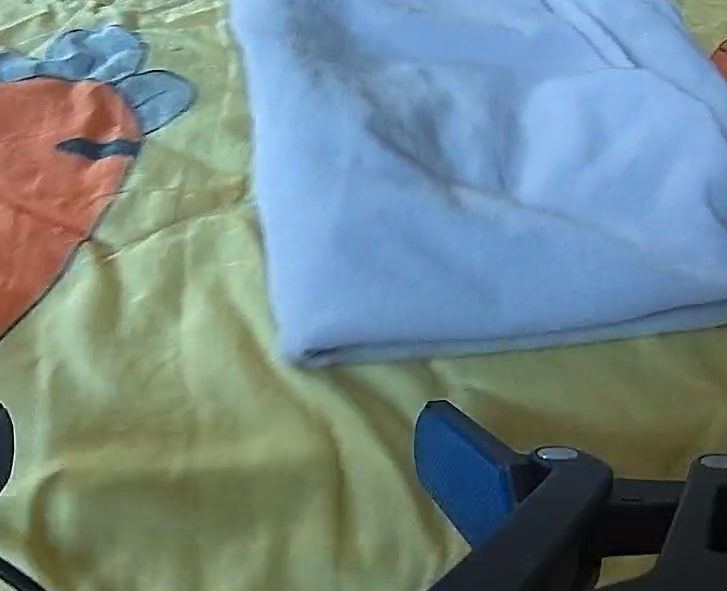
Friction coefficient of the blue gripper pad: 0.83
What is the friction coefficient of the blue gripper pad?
The friction coefficient of the blue gripper pad is 0.83.
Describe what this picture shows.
A folded pale-blue cloth lies on a wrinkled yellow sheet with an orange and blue-grey printed design, with part of a black and blue gripper at the bottom right.
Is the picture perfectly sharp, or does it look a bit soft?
The picture looks a bit soft, with little fine detail in the fabric.
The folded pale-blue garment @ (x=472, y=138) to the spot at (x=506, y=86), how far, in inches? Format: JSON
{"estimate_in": 1.4}
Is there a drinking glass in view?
No, there is no drinking glass in view.
